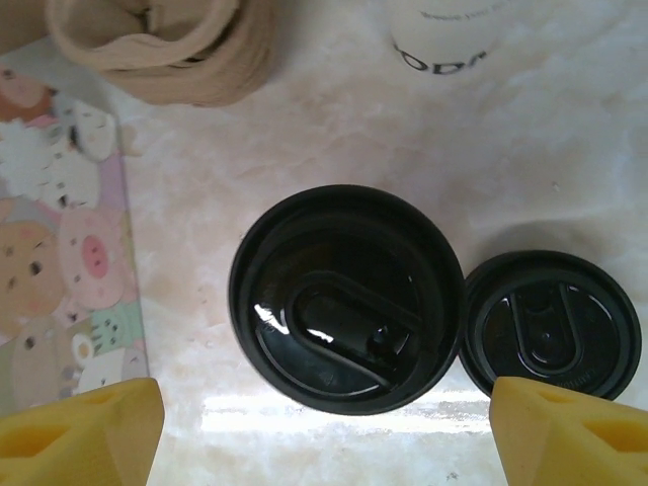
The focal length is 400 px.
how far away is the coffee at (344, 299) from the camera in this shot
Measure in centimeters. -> I'd say 13.5 centimeters.
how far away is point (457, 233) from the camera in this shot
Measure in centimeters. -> Maybe 25.1 centimeters.
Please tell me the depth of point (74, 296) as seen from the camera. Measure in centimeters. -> 24.1 centimeters from the camera.
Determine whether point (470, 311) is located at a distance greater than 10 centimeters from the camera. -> yes
